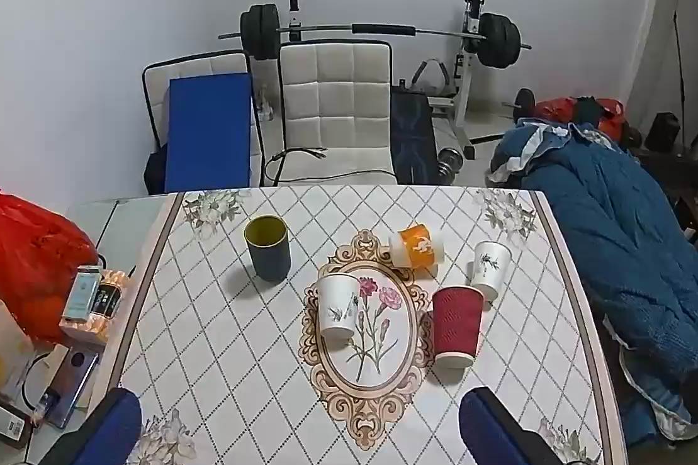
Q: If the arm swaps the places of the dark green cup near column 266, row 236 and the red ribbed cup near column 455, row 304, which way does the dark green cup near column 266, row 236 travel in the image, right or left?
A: right
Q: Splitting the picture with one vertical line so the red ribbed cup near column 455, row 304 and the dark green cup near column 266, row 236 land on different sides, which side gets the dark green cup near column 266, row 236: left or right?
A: left
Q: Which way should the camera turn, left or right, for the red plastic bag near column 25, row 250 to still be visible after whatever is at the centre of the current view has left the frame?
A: left
